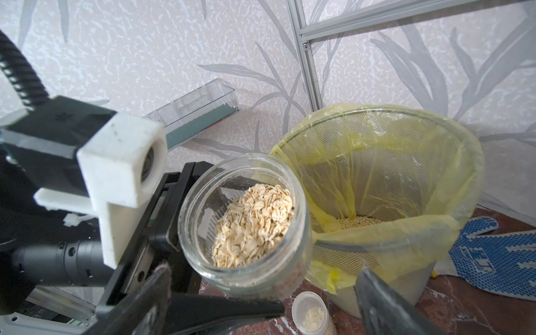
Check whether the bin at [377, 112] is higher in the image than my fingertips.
yes
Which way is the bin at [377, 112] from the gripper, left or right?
right
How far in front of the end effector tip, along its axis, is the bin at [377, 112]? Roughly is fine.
about 27 cm
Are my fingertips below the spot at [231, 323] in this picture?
no
